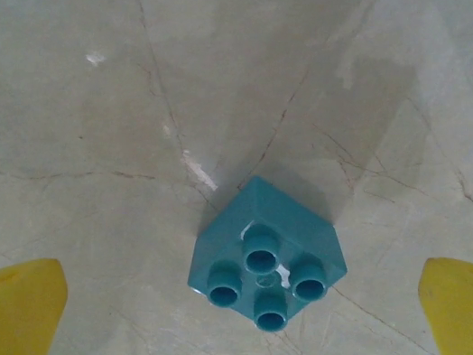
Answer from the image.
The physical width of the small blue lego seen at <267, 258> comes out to 3.6 centimeters.
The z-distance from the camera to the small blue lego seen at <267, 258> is 9.0 centimeters.
